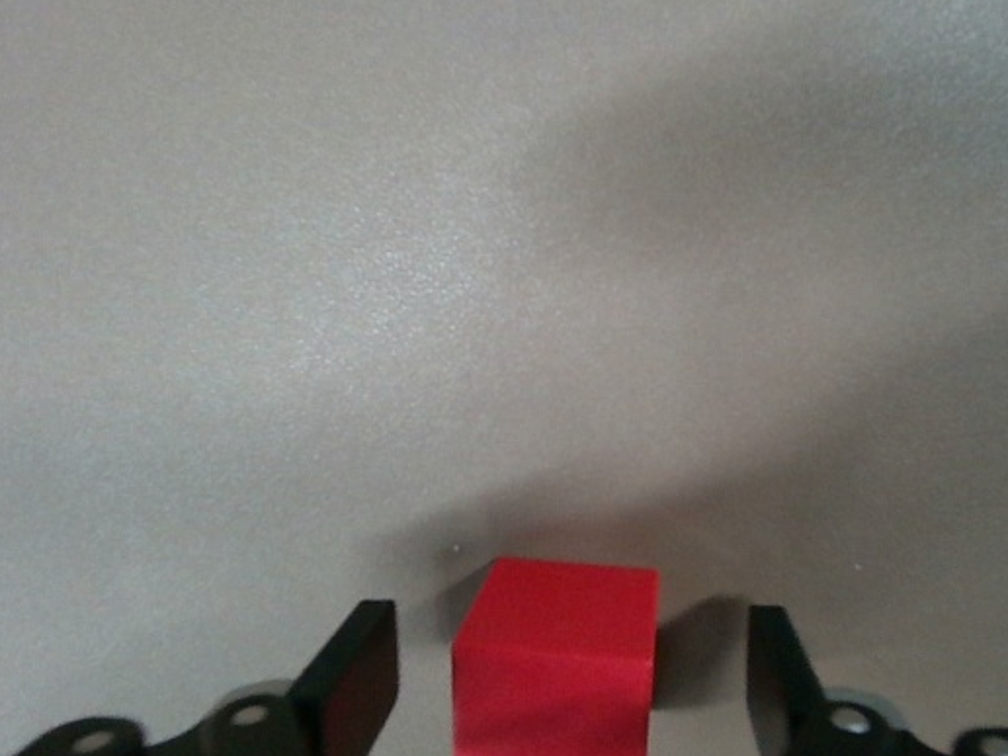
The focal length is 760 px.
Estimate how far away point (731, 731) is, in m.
0.166
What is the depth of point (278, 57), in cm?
14.9
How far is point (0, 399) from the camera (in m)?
0.169
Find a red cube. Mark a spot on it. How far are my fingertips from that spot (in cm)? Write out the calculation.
Where the fingertips would meet: at (571, 665), depth ≈ 16.4 cm
Red cube: at (555, 649), depth ≈ 13.8 cm
Forward = object depth - fingertip depth = 13.8 - 16.4 = -2.6 cm
Right of the fingertips ≈ -0.1 cm
Down from the fingertips ≈ -1.3 cm
Distance = √(forward² + right² + down²) = √((-2.6)² + (-0.1)² + (-1.3)²) = 2.9 cm
